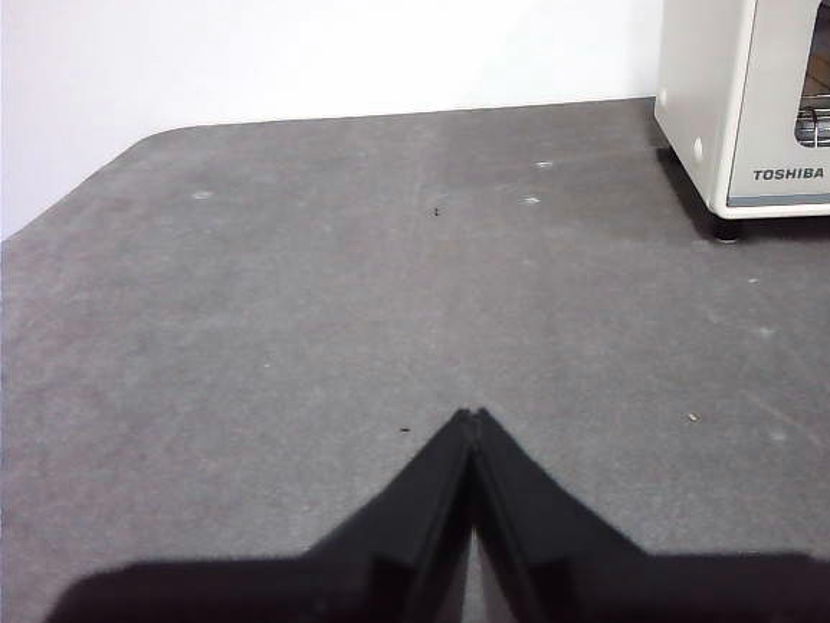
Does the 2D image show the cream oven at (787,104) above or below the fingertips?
above
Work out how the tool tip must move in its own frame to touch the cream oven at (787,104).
right by 177 mm, up by 44 mm, forward by 281 mm
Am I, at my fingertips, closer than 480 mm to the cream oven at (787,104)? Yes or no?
yes
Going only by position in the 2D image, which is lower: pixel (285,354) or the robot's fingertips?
the robot's fingertips
